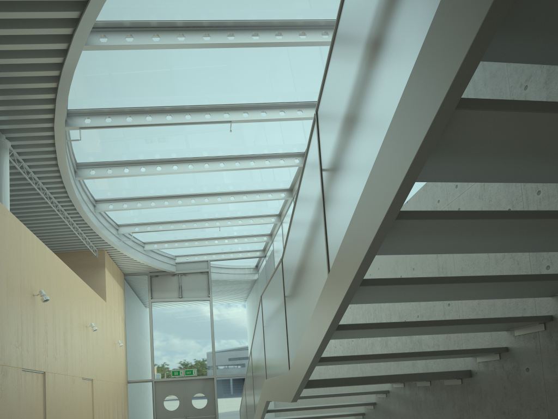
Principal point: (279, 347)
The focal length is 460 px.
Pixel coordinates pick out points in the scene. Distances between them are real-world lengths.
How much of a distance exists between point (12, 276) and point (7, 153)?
5.88 feet

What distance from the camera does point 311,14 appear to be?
5639mm

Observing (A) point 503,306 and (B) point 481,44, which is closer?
(B) point 481,44

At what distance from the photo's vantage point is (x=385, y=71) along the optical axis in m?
1.71

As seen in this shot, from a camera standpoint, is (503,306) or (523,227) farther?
(503,306)

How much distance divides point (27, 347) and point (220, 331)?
9147mm

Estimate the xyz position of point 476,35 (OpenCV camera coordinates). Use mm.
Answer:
(484, -767, 1135)

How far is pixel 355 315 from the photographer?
22.7 ft

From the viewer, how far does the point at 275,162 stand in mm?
9201

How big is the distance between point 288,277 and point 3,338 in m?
4.04

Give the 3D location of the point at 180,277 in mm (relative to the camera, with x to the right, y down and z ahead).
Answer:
(-3301, -2374, 15539)

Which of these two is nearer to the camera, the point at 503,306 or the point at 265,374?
the point at 503,306

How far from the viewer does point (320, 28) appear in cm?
586

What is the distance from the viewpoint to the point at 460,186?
4004 mm

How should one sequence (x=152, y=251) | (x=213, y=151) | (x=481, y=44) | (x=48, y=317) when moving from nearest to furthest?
(x=481, y=44), (x=48, y=317), (x=213, y=151), (x=152, y=251)

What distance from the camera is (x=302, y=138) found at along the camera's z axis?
866 cm

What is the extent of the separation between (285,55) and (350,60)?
502cm

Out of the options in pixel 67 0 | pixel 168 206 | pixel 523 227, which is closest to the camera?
pixel 523 227

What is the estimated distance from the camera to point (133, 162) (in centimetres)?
871

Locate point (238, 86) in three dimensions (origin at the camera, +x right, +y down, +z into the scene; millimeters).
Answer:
(-592, -3866, 6845)

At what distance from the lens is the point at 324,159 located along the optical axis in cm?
257

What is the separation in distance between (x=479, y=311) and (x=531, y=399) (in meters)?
0.87

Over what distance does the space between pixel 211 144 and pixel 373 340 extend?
490 cm
